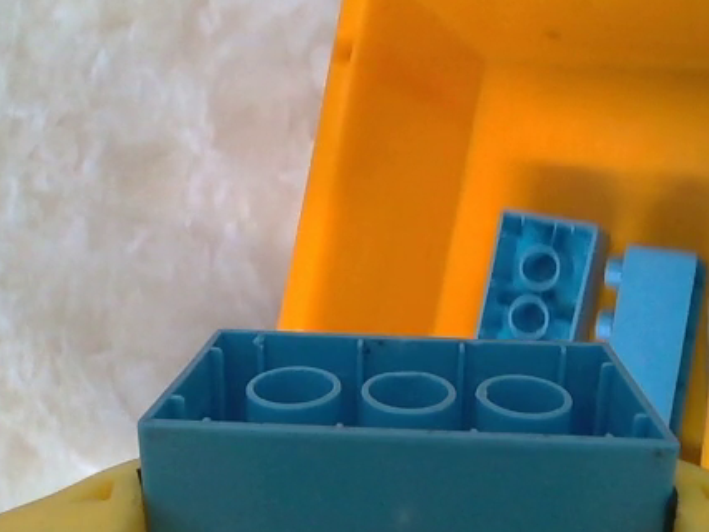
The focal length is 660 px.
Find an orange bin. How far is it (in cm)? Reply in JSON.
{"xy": [623, 72], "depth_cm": 21.7}
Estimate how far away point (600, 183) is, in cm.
21.8
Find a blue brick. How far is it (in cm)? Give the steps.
Location: (321, 491)
Opposite edges: (142, 452), (673, 471)
Size in pixels = √((673 − 142)² + (471 − 452)²) = 531 px
Real size ≈ 6.2 cm
Depth = focal length × real size ÷ size in pixels = 660 × 6.2 ÷ 531 = 7.7 cm
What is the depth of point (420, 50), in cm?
20.1
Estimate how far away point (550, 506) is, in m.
0.08
